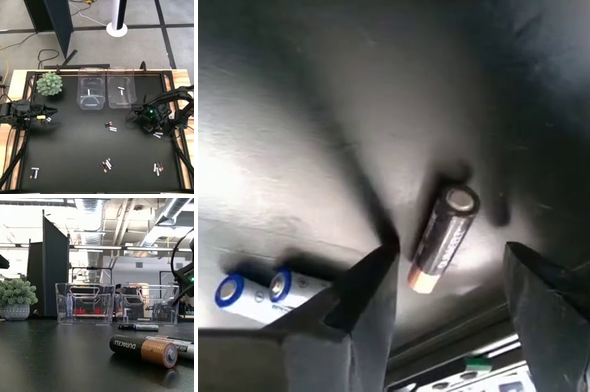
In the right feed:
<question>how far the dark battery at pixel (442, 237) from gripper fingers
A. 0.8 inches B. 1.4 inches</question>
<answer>A</answer>
